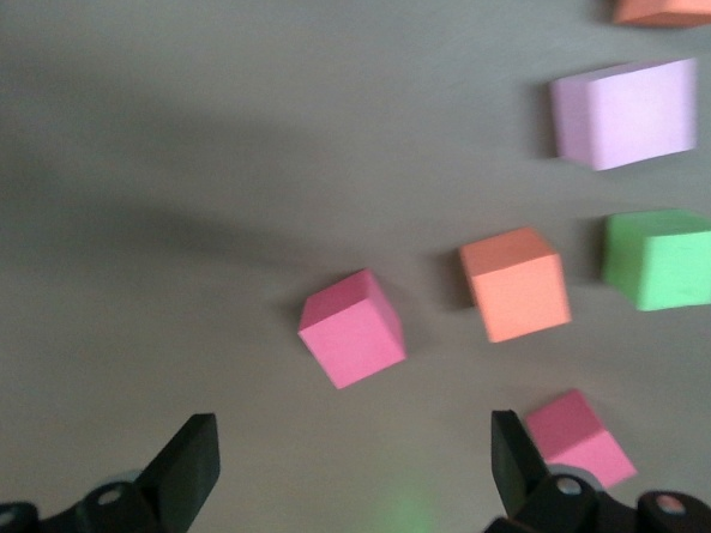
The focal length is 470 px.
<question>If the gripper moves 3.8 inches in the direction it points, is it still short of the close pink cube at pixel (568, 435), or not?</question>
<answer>Yes.</answer>
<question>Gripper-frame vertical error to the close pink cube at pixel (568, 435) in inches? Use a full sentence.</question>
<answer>In tool coordinates, the vertical delta from the gripper's pointing axis to the close pink cube at pixel (568, 435) is 5.1 inches down.</answer>
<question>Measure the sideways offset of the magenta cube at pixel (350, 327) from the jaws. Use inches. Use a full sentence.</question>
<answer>Taken left-right from the claw, the magenta cube at pixel (350, 327) is located 0.5 inches to the left.</answer>
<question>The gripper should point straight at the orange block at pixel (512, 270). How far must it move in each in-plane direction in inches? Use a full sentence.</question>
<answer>The planar move that aligns the end effector with the orange block at pixel (512, 270) is 4.0 inches to the right and 1.0 inches up.</answer>
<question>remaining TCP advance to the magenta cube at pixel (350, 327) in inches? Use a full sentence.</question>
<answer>The approach depth from the fingertips to the magenta cube at pixel (350, 327) is about 6.8 inches.</answer>
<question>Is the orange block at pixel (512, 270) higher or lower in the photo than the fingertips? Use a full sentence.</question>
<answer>In the photo, the orange block at pixel (512, 270) appears higher than the fingertips.</answer>
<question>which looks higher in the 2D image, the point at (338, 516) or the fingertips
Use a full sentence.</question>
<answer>In the 2D image, the fingertips appear higher than the point at (338, 516).</answer>
